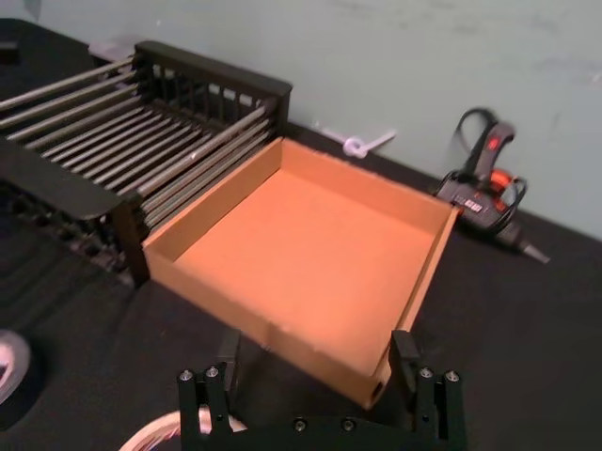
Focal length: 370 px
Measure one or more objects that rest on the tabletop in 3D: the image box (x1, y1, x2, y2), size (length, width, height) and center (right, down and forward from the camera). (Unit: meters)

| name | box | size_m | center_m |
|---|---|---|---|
| orange cardboard box | [145, 139, 456, 407] | [0.206, 0.201, 0.037] | [0.011, 0.014, 0.327] |

